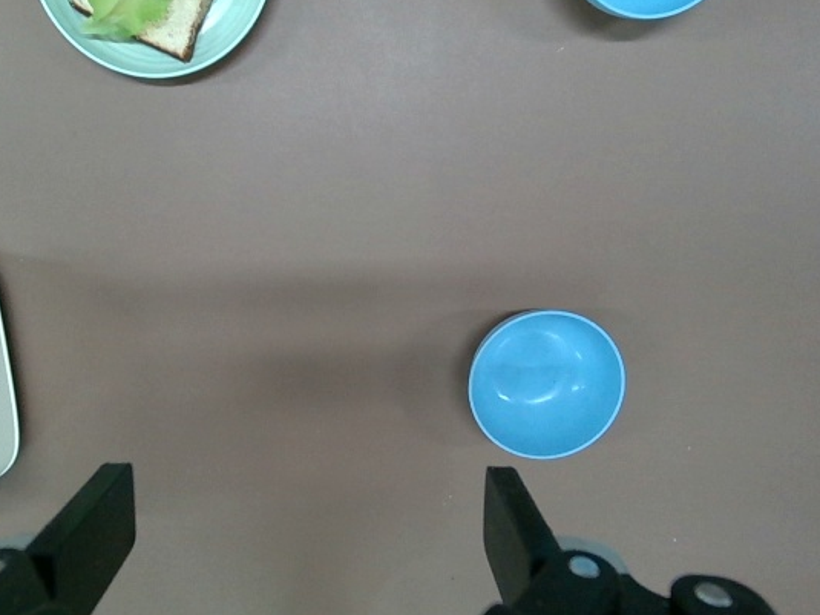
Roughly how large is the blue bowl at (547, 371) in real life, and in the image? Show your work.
Physical span: about 13.2 cm
Edges: (469, 384), (624, 384)
Apparent span = 624 - 469 = 155 px
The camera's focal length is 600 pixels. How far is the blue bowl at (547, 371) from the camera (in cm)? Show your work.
Distance = focal length * physical span / apparent span = 600 * 13.2 / 155 = 51.1 cm
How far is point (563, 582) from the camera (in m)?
0.100
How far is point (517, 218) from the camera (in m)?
0.533
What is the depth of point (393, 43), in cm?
50.7
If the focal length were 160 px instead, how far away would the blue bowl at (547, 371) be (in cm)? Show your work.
Distance = focal length * physical span / apparent span = 160 * 13.2 / 155 = 13.6 cm
